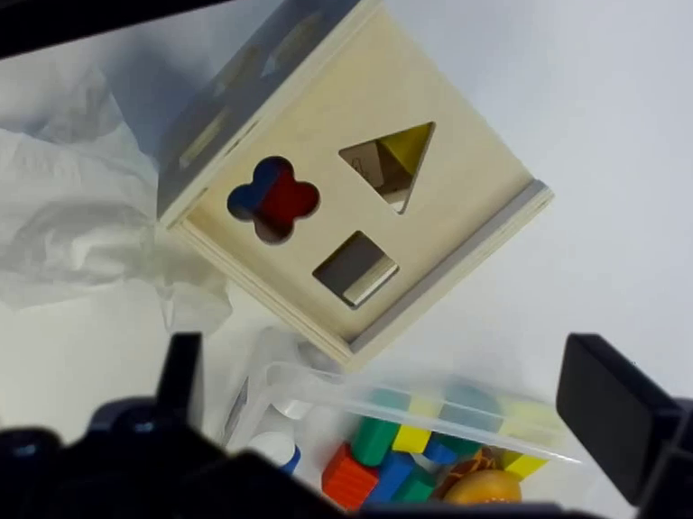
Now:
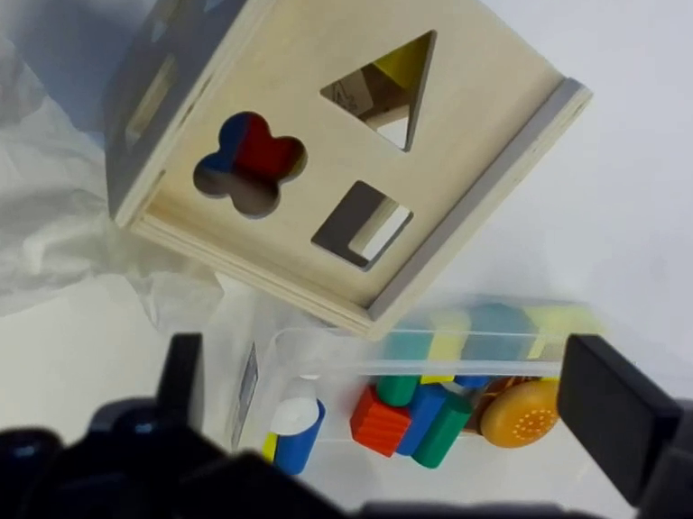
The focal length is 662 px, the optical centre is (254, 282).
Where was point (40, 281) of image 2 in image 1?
[79, 276]
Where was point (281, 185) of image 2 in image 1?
[296, 221]
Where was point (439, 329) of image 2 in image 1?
[418, 394]
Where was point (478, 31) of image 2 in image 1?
[469, 129]
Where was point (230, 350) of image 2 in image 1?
[225, 382]
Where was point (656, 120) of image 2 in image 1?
[631, 246]
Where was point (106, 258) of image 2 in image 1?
[139, 265]
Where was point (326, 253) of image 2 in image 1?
[322, 287]
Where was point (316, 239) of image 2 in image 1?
[316, 273]
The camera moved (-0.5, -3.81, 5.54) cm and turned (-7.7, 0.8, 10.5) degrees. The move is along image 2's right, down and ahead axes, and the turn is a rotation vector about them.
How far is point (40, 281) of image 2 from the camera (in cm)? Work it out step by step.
Same point in image 1: (79, 276)
Lens distortion: small
Corrected for the turn = (79, 276) rotated by (7.7, -0.8, -10.5) degrees = (62, 220)
Parallax in y = 220 − 281 = -61 px
Pixels from centre = 220 − 282 = -62 px
Depth = (focal length × move down − pixels from centre × move ahead) ÷ parallax = (662 × (-3.81) − (-62) × 5.54) ÷ (-61) = (-2522.22 − (-343.48)) ÷ (-61) = -2178.74 ÷ (-61) = 35.7 cm
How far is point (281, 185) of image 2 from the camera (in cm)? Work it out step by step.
Same point in image 1: (296, 221)
Lens distortion: small
Corrected for the turn = (296, 221) rotated by (7.7, -0.8, -10.5) degrees = (267, 124)
Parallax in y = 124 − 185 = -61 px
Pixels from centre = 124 − 282 = -158 px
Depth = (focal length × move down − pixels from centre × move ahead) ÷ parallax = (662 × (-3.81) − (-158) × 5.54) ÷ (-61) = (-2522.22 − (-875.32)) ÷ (-61) = -1646.9 ÷ (-61) = 27.0 cm
